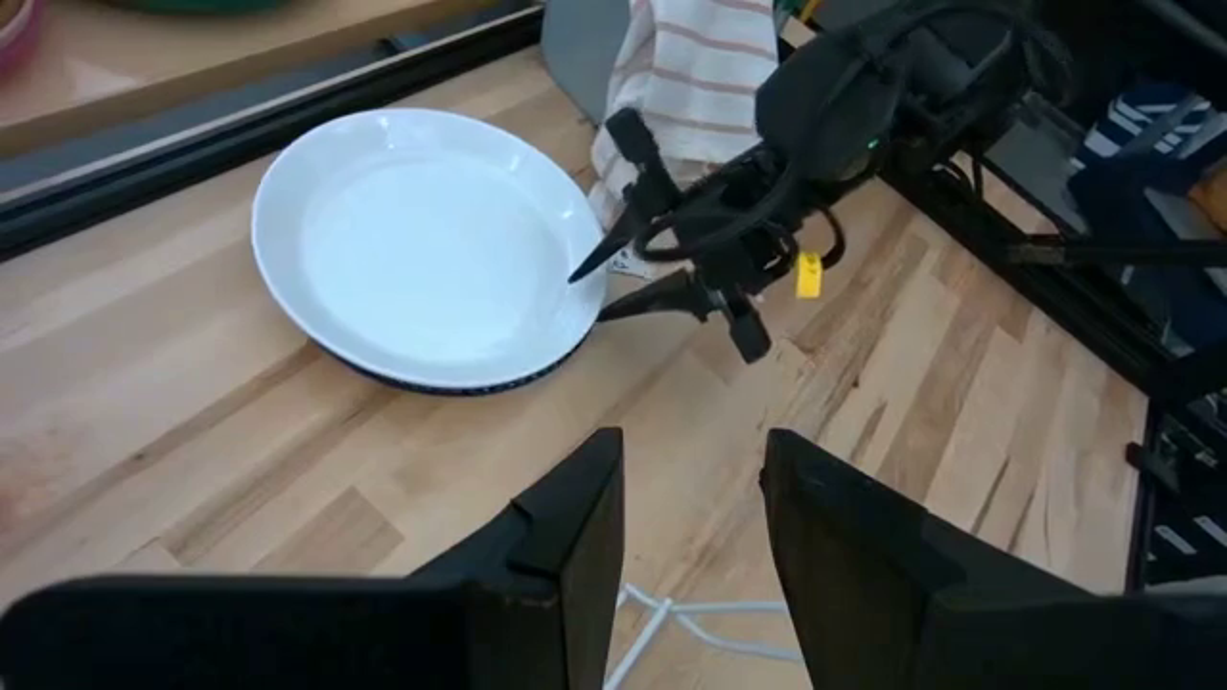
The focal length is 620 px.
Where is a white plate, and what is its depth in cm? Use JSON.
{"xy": [424, 223], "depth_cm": 44.4}
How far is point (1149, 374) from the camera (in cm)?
65.9
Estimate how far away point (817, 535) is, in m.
0.079
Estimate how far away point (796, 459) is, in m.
0.091
